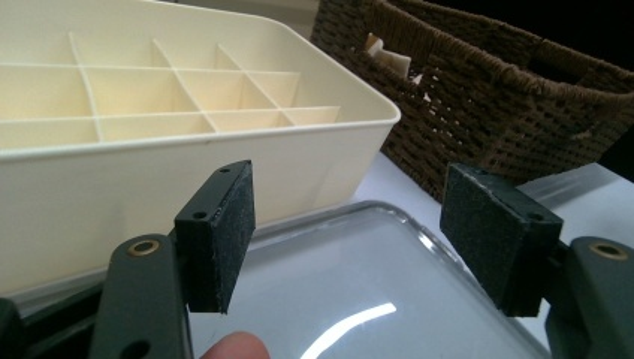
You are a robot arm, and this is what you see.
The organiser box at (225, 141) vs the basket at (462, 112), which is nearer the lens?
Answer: the organiser box
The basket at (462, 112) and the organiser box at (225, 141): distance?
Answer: 7.8 inches
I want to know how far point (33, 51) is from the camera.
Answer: 9.2 inches
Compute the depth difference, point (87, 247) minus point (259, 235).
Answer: -2.2 inches
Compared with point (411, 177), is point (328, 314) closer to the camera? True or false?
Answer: true
